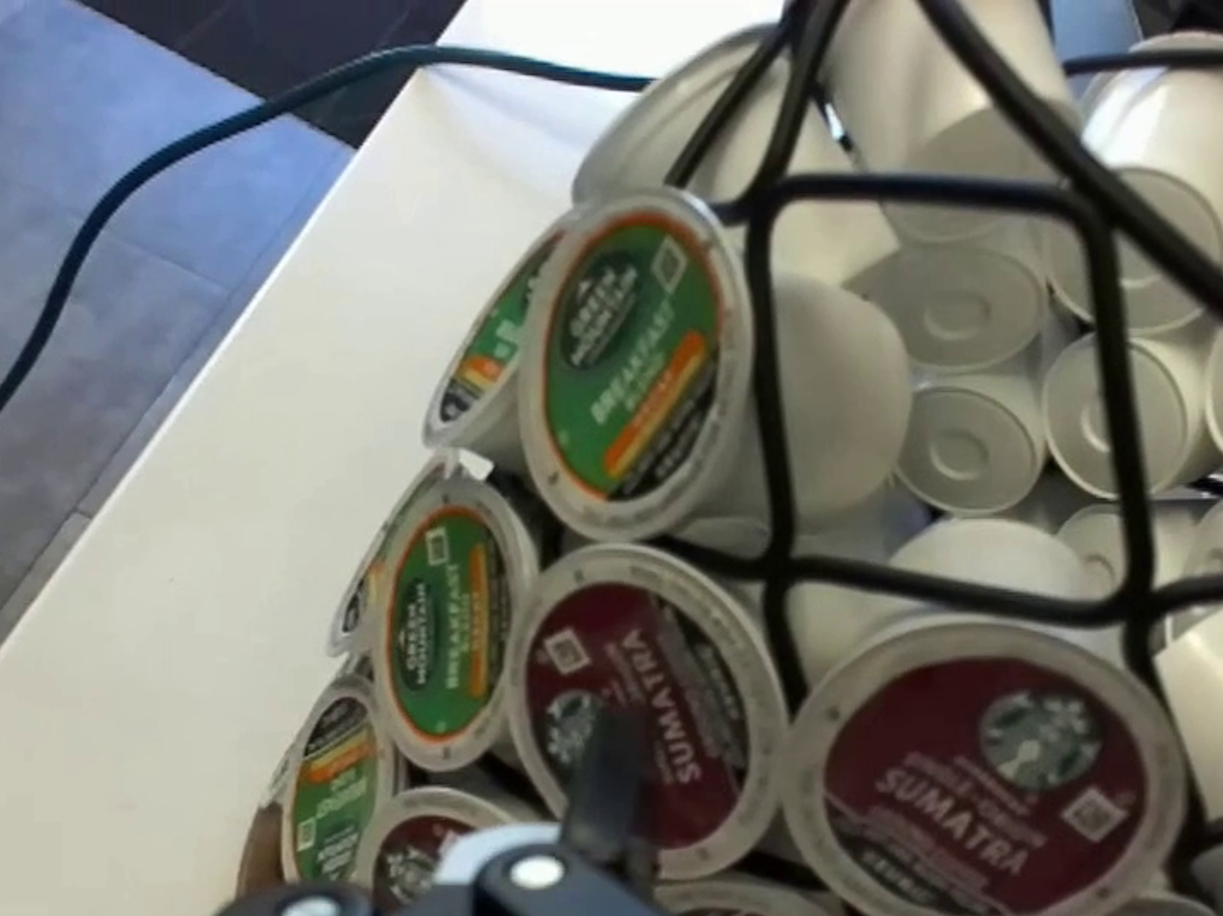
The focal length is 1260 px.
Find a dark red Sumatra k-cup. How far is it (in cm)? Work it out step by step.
Pixel: (987, 779)
Opposite edges: (809, 707), (1161, 869)
Size in the image = √((1161 − 809)² + (869 − 707)²) = 387 px
Real size ≈ 4.9 cm
Depth = focal length × real size / size in the image = 1260 × 4.9 / 387 = 16.0 cm
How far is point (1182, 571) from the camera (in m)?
0.246
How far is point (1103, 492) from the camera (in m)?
0.271
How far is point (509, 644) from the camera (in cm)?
19.0
